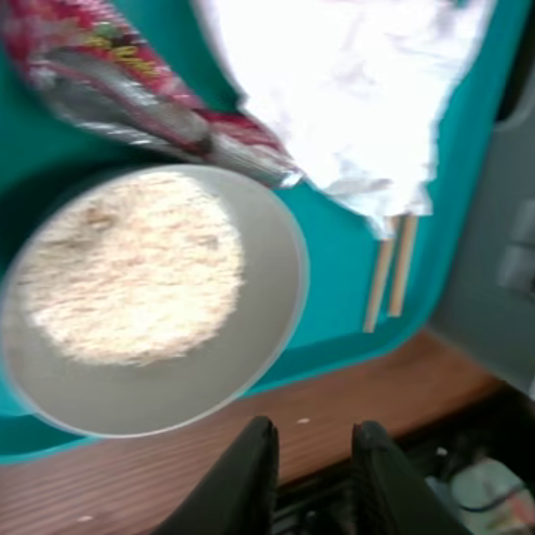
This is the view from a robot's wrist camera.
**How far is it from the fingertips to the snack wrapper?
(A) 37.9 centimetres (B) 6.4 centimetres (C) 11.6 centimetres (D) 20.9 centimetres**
(C)

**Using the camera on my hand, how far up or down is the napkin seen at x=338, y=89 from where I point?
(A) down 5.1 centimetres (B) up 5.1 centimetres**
(B)

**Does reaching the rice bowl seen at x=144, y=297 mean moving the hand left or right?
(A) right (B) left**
(B)

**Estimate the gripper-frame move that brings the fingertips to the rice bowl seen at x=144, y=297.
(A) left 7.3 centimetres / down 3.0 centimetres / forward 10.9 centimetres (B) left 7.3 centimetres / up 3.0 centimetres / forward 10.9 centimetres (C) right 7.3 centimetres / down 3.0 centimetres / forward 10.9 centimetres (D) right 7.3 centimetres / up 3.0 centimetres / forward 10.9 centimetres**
(A)

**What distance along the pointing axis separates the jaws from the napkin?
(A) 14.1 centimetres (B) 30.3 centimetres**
(A)

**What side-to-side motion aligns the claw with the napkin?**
Right 0.9 centimetres

